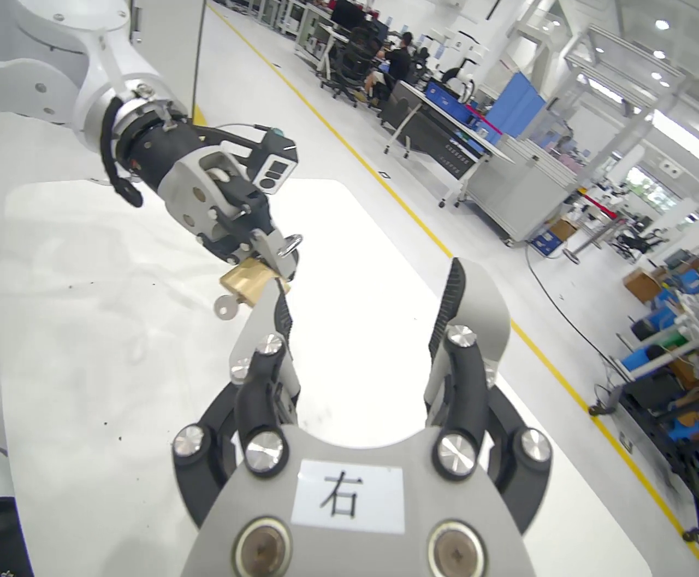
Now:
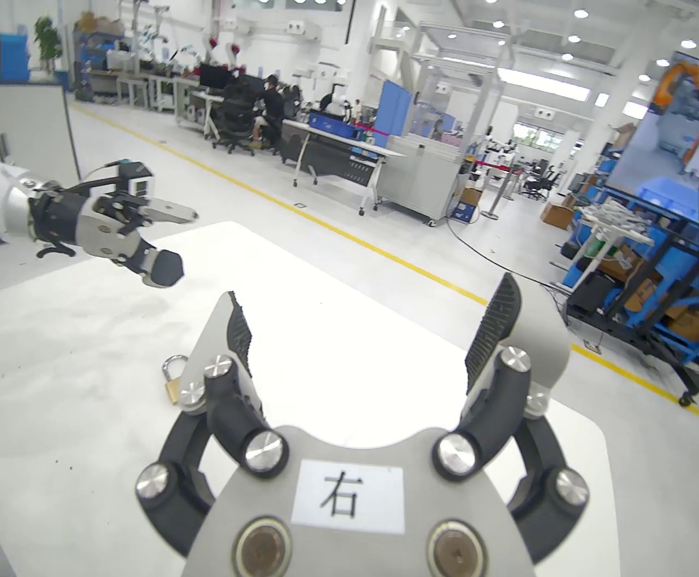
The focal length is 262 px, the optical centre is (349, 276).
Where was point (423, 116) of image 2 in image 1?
[550, 126]
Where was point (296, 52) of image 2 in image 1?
[432, 12]
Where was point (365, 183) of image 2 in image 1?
[458, 176]
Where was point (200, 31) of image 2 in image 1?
out of view
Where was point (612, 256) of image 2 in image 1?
[687, 358]
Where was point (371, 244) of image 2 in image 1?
[440, 242]
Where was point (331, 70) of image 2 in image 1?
[469, 43]
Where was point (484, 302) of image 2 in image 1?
[535, 350]
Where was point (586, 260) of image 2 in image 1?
[658, 350]
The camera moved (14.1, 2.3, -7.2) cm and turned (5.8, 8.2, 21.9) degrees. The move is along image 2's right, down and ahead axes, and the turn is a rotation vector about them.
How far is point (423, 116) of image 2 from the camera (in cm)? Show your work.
Match in image 1: (550, 126)
Lens distortion: too large to triangulate
Depth by eye ≈ 297.7 cm
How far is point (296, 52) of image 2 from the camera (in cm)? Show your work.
Match in image 1: (432, 12)
Lens distortion: too large to triangulate
Depth by eye ≈ 558.8 cm
